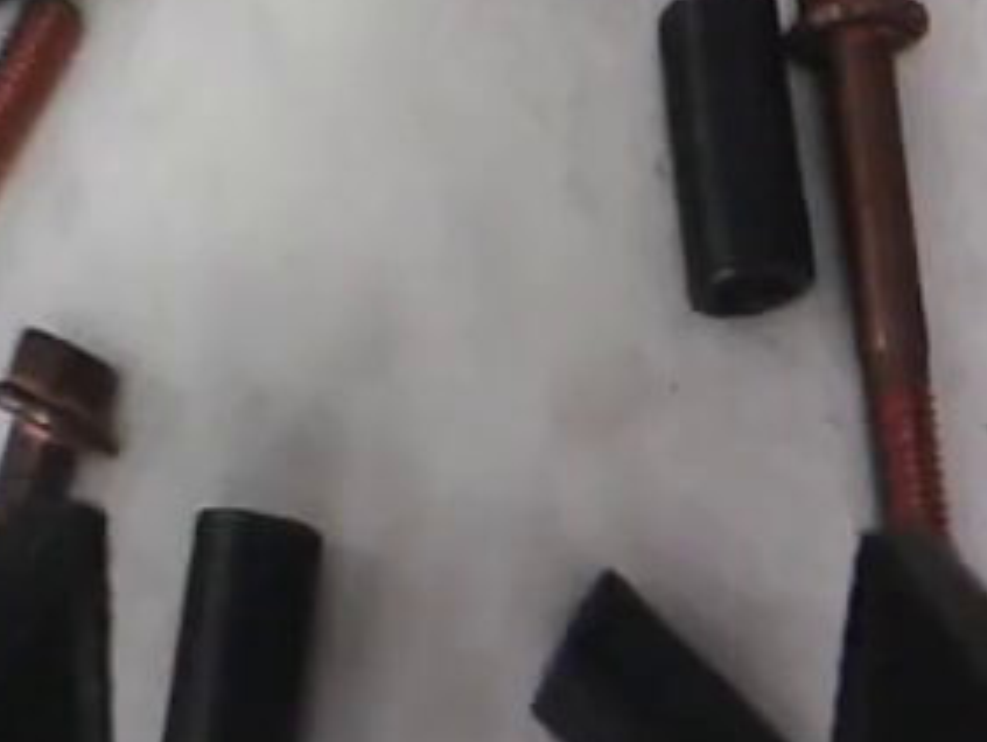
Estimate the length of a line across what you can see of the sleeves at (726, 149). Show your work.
Real size ≈ 1.5 cm
Edges: (669, 157), (797, 141)
Size in the image = √((797 - 669)² + (157 - 141)²) = 129 px
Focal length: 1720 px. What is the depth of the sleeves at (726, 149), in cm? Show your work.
Depth = focal length × real size / size in the image = 1720 × 1.5 / 129 = 20.0 cm
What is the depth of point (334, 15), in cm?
22.6
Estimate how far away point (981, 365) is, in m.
0.201
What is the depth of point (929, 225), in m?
0.207
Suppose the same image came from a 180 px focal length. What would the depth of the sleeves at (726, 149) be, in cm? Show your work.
Depth = focal length × real size / size in the image = 180 × 1.5 / 129 = 2.1 cm
